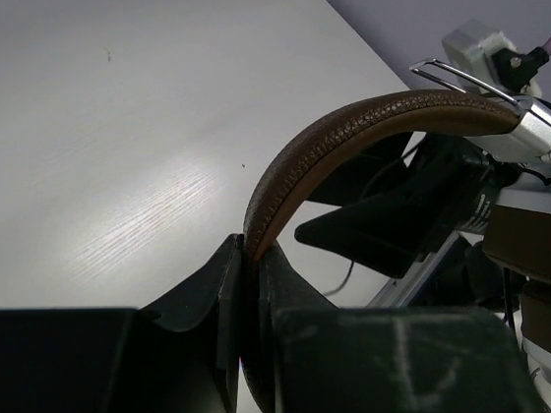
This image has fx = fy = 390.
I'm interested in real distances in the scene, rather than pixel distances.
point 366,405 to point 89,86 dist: 58.0cm
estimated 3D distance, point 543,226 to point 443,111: 6.9cm
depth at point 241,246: 12.9cm
